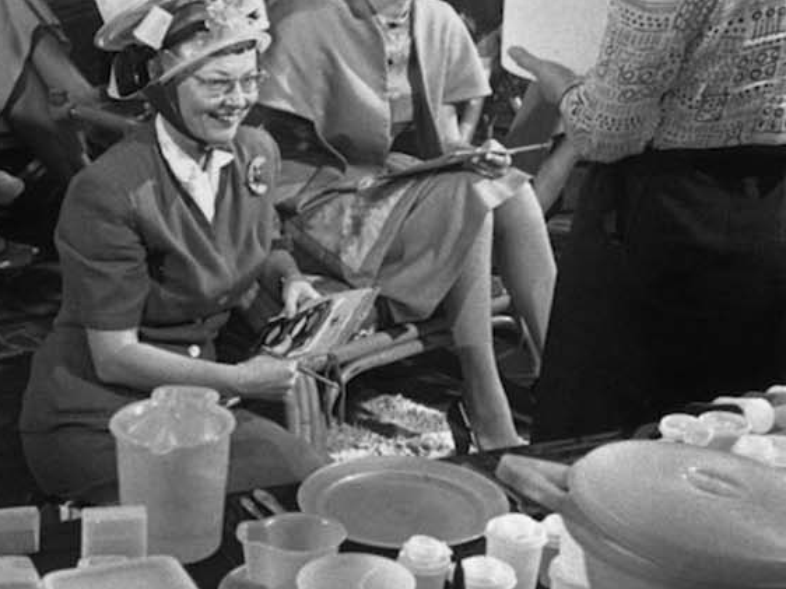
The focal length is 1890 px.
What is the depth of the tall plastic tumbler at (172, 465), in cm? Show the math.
Edges: (182, 386), (182, 565)
Physical span: about 18.6 cm
Span in the image = 565 - 386 = 179 px
Depth = focal length * physical span / span in the image = 1890 * 18.6 / 179 = 196.4 cm
